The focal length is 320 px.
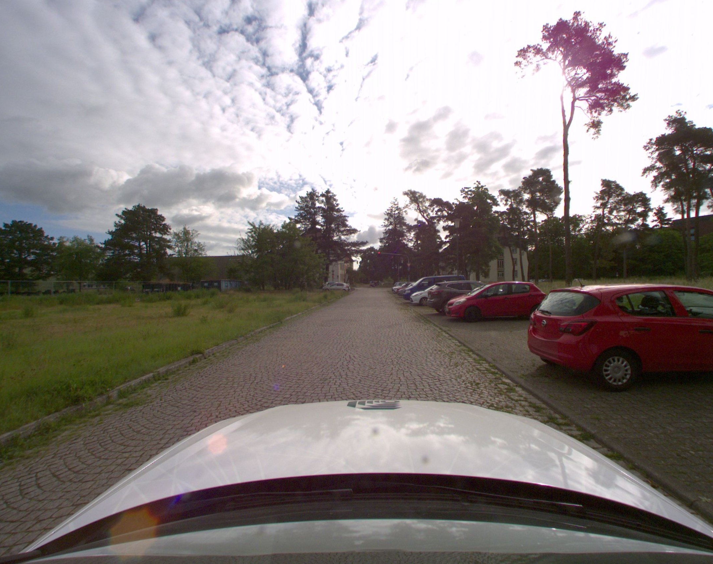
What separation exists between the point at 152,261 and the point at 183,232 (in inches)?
370

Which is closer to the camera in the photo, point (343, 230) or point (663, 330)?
point (663, 330)

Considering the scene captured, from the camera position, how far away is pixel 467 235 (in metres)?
47.9

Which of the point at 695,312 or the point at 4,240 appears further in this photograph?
the point at 4,240

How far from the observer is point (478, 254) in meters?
57.8

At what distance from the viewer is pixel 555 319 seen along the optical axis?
4.95 meters

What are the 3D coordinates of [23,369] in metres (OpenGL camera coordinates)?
(-5.88, -1.53, -5.95)

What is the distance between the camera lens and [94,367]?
17.6 ft

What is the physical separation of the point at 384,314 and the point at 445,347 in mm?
7223

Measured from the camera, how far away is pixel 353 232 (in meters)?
67.4

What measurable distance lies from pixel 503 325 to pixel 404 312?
6.05 m

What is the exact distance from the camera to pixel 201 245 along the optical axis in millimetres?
72228

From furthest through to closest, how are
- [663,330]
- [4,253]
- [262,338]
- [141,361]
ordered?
[4,253]
[262,338]
[141,361]
[663,330]

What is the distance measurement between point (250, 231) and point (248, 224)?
101 cm

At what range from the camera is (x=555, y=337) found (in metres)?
4.97

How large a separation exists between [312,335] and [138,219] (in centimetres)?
7660

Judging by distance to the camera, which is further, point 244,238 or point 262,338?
point 244,238

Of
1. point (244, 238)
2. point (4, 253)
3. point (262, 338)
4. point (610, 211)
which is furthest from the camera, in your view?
point (4, 253)

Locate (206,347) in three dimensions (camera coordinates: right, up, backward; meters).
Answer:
(-3.56, -1.54, -7.81)

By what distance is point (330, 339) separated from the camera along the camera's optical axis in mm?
8660

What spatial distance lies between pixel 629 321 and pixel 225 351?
810cm

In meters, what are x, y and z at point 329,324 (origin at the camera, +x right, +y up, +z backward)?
(-1.00, -1.59, -12.23)

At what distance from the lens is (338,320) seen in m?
12.9
